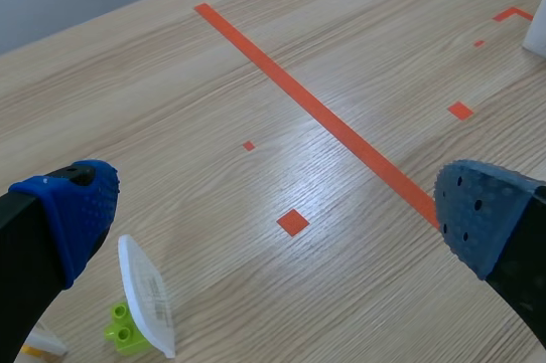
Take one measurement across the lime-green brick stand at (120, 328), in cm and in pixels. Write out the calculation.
Real size ≈ 3.2 cm
Opposite edges: (110, 311), (135, 353)
Apparent size = √((135 − 110)² + (353 − 311)²) = 49 px
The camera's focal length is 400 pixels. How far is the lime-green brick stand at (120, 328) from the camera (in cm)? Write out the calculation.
Distance from the camera = focal length × real size ÷ apparent size = 400 × 3.2 ÷ 49 = 26.1 cm
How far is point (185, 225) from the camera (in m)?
0.33
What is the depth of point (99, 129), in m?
0.39
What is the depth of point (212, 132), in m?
0.38
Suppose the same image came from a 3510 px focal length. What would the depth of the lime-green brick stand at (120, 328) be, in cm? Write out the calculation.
Distance from the camera = focal length × real size ÷ apparent size = 3510 × 3.2 ÷ 49 = 229.2 cm
